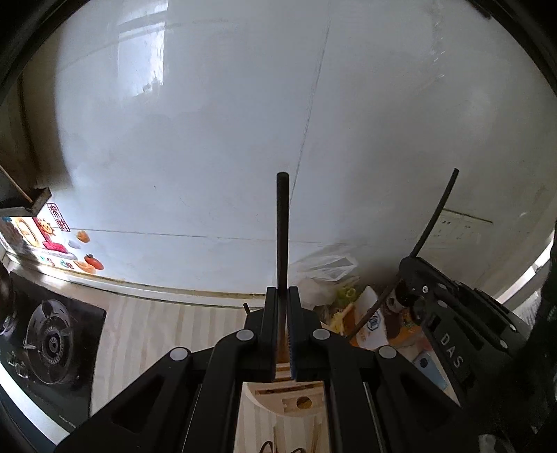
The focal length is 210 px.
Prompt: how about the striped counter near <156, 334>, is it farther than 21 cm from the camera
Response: yep

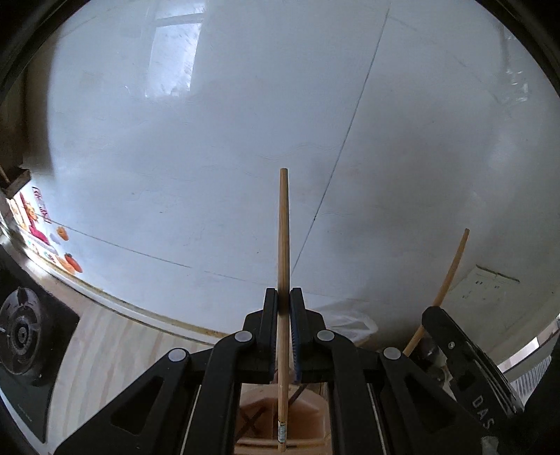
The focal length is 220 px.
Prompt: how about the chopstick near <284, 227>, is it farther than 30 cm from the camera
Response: nope

